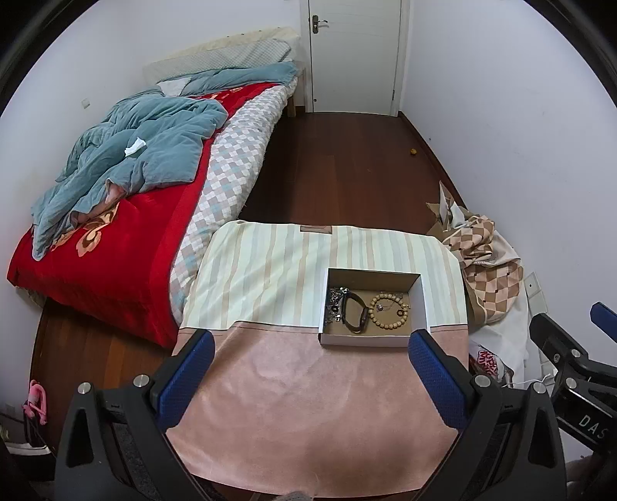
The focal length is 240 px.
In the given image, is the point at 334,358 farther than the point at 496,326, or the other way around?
the point at 496,326

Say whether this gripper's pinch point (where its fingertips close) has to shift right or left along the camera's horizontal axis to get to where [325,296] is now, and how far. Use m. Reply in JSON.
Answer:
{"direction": "right", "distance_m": 0.026}

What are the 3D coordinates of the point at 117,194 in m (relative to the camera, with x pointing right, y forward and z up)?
(-0.662, 0.588, 0.230)

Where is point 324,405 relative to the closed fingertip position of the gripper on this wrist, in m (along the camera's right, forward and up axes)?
(0.024, 0.217, -0.209)

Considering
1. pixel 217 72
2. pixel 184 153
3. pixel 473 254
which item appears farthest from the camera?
pixel 217 72

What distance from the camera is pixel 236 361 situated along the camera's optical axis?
1.274 feet

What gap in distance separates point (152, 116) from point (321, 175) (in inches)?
40.72

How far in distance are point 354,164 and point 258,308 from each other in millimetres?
1334

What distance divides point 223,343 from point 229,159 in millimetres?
604

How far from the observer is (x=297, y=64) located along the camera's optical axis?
58.50 inches

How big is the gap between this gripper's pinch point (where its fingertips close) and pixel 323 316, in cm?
24.3

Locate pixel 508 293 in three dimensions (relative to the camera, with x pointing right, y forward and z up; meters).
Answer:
(0.724, 0.631, -0.119)

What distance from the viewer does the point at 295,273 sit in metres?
0.480

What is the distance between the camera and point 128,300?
1.514 feet

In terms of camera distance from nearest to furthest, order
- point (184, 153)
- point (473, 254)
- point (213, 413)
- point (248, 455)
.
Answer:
point (248, 455)
point (213, 413)
point (184, 153)
point (473, 254)

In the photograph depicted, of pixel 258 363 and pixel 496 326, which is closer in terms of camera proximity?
pixel 258 363

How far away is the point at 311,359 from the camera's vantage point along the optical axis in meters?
0.394

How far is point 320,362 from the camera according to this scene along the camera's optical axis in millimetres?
390

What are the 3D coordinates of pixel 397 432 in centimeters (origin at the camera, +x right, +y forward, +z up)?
(15.1, 30.8, -29.5)

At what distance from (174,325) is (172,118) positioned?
84.0 cm

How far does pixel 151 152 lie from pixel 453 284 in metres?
0.959

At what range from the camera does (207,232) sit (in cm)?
55.4

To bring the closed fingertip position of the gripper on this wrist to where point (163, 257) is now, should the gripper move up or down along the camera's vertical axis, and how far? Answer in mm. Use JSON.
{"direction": "up", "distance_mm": 43}

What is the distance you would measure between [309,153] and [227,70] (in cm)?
109.6

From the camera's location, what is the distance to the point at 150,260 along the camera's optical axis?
17.82 inches

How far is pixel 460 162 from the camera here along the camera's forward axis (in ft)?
3.683

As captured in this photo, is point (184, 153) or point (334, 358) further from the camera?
point (184, 153)
